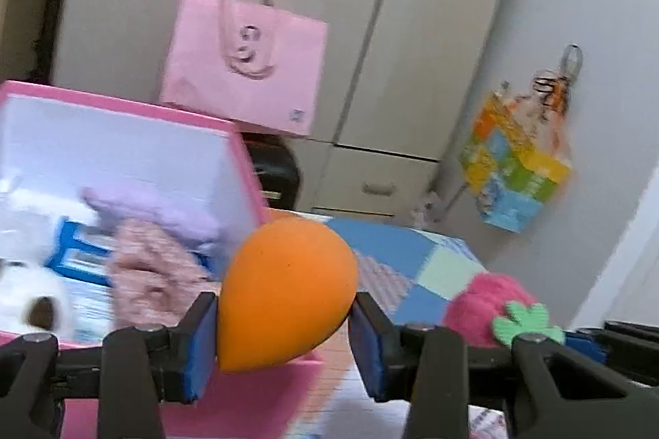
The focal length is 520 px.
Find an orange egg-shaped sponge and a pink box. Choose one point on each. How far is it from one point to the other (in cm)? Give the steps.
Orange egg-shaped sponge: pixel (291, 282), depth ≈ 13.6 cm
Pink box: pixel (61, 139), depth ≈ 42.3 cm
Offset in the image plane ≈ 20.6 cm
Depth offset = 42.3 - 13.6 = 28.7 cm
Total distance = sqrt(offset in the image plane^2 + depth offset^2) = sqrt(20.6^2 + 28.7^2) = 35.3 cm
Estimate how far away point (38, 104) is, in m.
0.405
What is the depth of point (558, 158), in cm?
96.4
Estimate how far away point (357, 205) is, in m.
1.426
